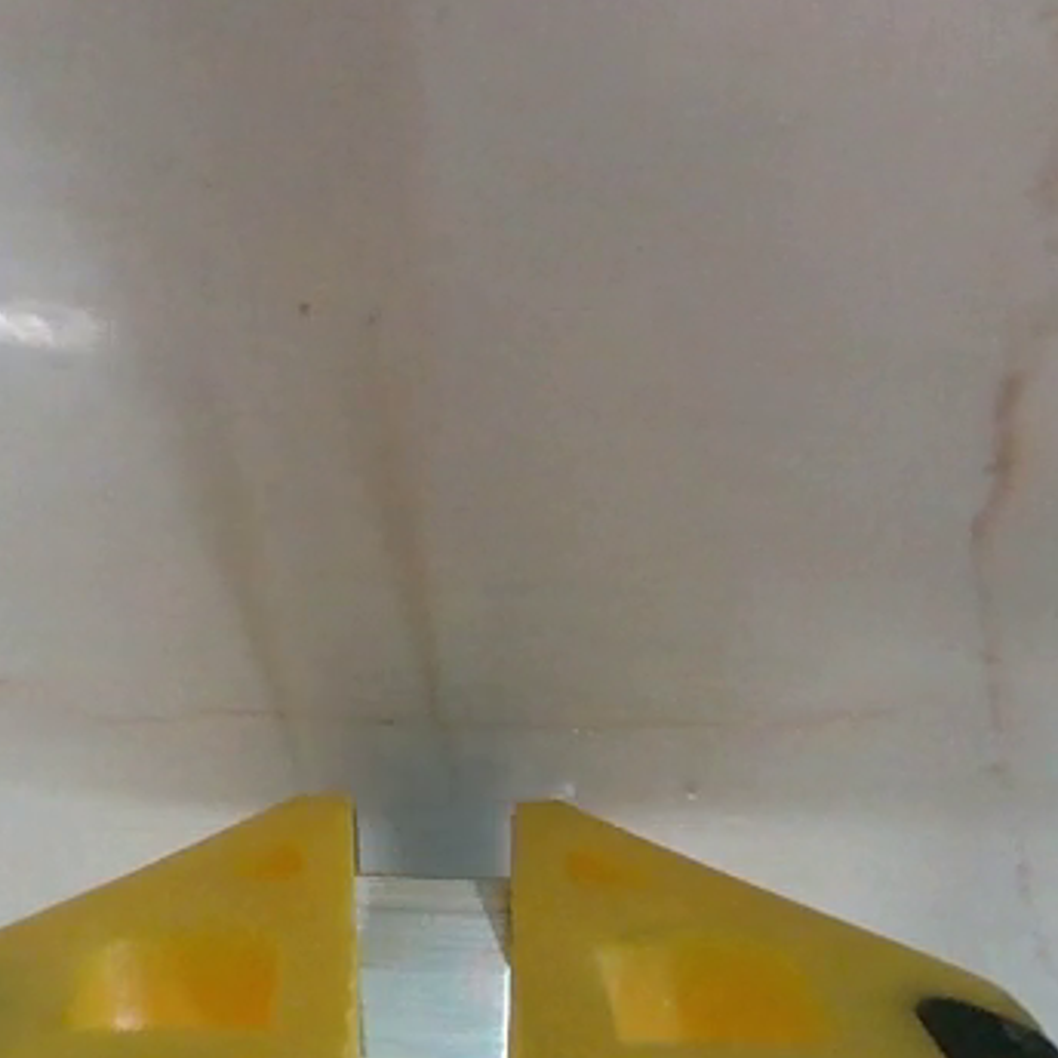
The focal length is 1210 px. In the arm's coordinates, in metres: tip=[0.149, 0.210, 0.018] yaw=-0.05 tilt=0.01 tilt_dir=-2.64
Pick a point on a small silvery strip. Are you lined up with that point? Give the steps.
Small silvery strip: at (432, 964)
Going straight down, the gripper lands at: (442, 799)
Offset right in the image ≈ 0.000 m
Offset up in the image ≈ -0.014 m
Image right, in the arm's axes = (cos(yaw), sin(yaw)) = (cos(-0.05), sin(-0.05)) = (0.999, -0.050)
Image up, in the arm's axes = (-sin(yaw), cos(yaw)) = (0.050, 0.999)
Move = offset right × image right + offset up × image up = 0.000 × (0.999, -0.050) + (-0.014) × (0.050, 0.999) = (-0.001, -0.014) m
New position = tip + move = (0.149, 0.210) + (-0.001, -0.014) = (0.148, 0.196) m
Length of the move = √((-0.001)² + (-0.014)²) = 0.014 m
Lined up (within 0.02 m)? 0.014 < 0.02, so yes
